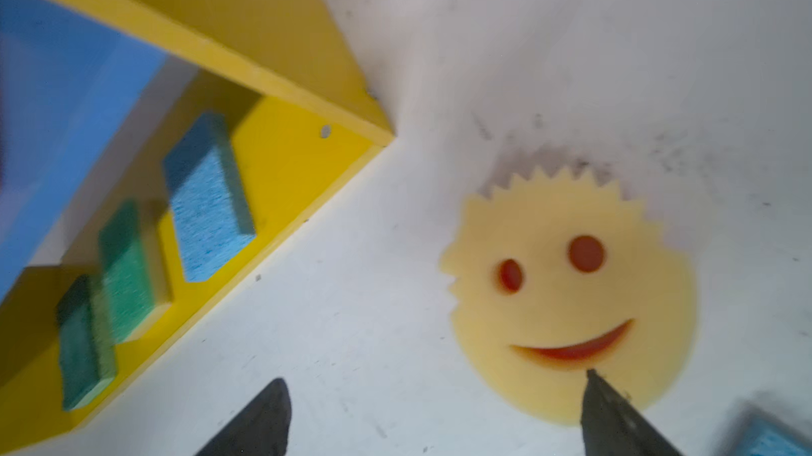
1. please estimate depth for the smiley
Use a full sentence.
The depth of the smiley is 142 millimeters.
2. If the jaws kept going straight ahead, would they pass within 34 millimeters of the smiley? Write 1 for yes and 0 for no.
0
